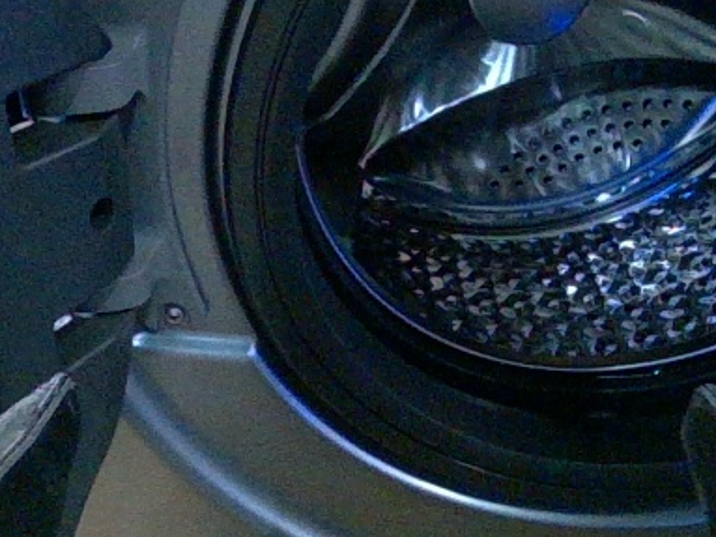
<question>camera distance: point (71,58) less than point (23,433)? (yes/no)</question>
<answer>no</answer>
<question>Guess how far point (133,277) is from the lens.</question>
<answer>Estimated at 278 mm.</answer>
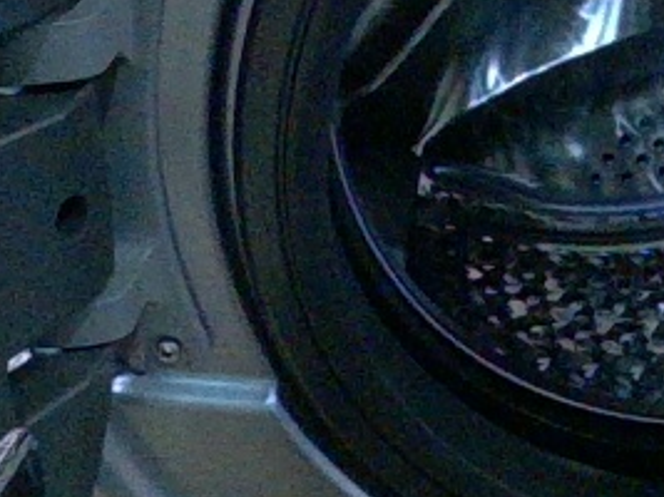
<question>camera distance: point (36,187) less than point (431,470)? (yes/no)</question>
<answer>yes</answer>
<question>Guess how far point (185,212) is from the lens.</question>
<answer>Estimated at 291 mm.</answer>
